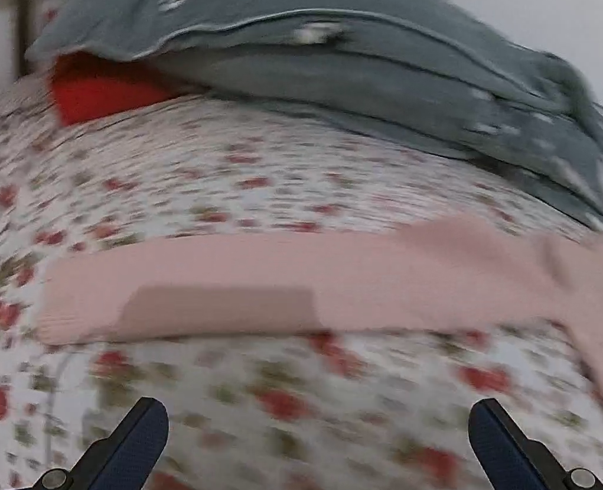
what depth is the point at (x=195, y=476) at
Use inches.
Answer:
4.8
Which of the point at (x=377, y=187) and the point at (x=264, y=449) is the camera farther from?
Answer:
point at (x=377, y=187)
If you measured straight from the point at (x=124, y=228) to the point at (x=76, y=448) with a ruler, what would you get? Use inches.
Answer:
6.5
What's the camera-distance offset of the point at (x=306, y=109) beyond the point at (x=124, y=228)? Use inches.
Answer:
11.5
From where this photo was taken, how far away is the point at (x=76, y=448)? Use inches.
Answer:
4.7
